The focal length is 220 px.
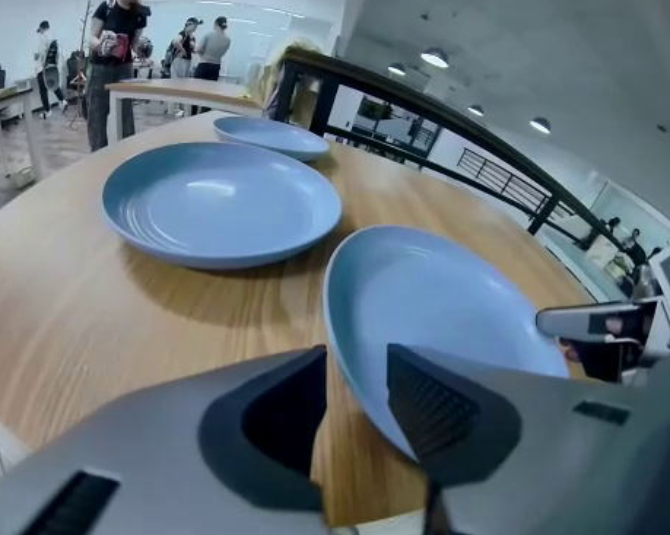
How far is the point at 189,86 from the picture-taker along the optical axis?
87.3cm

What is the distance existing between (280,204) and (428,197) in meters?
0.390

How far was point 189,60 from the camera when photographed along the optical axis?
2.248m

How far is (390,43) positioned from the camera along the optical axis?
150.07 inches

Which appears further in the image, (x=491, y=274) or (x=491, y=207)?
(x=491, y=207)

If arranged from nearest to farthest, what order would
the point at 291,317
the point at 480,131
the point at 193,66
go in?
the point at 291,317 → the point at 480,131 → the point at 193,66

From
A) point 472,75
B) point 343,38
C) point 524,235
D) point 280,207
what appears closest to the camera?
point 280,207

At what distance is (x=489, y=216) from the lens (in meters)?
0.584

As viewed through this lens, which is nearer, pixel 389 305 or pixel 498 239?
pixel 389 305

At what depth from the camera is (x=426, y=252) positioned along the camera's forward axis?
0.207m

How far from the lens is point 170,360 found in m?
0.111

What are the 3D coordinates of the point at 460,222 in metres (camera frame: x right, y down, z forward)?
(0.280, -0.096, 0.435)

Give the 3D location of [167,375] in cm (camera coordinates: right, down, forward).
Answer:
(-9.4, 6.3, 10.4)

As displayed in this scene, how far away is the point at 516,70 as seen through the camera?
8.746 feet

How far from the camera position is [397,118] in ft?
18.001

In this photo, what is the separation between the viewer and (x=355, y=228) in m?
0.280

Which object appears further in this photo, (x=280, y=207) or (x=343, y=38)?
(x=343, y=38)

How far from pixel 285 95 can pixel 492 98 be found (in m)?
7.031

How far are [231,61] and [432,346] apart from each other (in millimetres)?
5645

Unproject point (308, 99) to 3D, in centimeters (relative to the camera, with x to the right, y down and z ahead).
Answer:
(-11.3, -63.5, 69.3)

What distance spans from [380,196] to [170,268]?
1.154 feet

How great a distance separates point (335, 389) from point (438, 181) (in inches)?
30.08

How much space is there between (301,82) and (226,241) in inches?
31.46
